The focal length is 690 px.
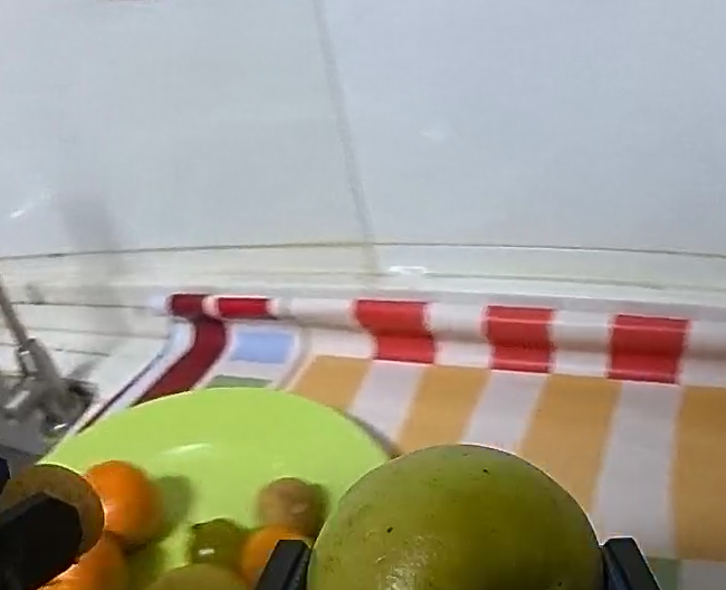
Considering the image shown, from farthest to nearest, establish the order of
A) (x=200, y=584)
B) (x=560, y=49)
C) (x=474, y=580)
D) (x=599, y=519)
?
(x=560, y=49), (x=599, y=519), (x=200, y=584), (x=474, y=580)

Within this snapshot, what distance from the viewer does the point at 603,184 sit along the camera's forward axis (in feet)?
1.034

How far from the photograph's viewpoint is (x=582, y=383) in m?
0.341

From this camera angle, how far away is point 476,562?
0.091 metres

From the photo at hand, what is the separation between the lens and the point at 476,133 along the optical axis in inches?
12.91

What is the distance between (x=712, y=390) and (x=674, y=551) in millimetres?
104

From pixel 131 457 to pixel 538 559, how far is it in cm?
29.7

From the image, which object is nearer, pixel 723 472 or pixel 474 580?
pixel 474 580

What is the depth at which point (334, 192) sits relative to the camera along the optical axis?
38.1 centimetres

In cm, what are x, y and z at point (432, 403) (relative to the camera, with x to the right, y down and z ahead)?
(3.6, 5.7, 35.4)

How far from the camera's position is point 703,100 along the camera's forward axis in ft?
0.890

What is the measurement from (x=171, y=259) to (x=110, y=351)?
0.089 m

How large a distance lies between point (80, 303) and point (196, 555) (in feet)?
0.992

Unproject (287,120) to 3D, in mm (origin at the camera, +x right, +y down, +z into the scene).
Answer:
(-42, -95, 366)

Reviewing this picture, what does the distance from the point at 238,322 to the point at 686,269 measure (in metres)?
0.270

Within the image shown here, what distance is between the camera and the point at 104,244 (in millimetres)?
483

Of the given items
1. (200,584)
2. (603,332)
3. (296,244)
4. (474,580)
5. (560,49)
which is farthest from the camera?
(296,244)

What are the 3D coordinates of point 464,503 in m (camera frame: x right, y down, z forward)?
(0.015, 0.031, 0.097)

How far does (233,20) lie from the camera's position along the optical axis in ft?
1.132

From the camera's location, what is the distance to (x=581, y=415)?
0.322m

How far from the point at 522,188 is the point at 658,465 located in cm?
15.0

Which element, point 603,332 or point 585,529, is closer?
point 585,529
